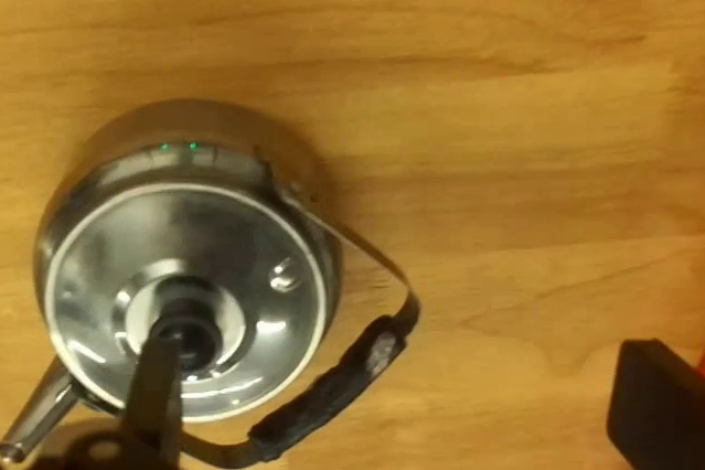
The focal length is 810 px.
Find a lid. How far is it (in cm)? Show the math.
Pixel: (184, 263)
Edges: (47, 271), (326, 327)
Size in pixels = sqrt((326 - 47)^2 + (327 - 271)^2) = 285 px
Real size: about 9.5 cm
Distance = focal length * real size / size in pixels = 810 * 9.5 / 285 = 27.0 cm
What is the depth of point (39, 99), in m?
0.316
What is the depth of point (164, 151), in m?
0.261
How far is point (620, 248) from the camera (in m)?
0.352
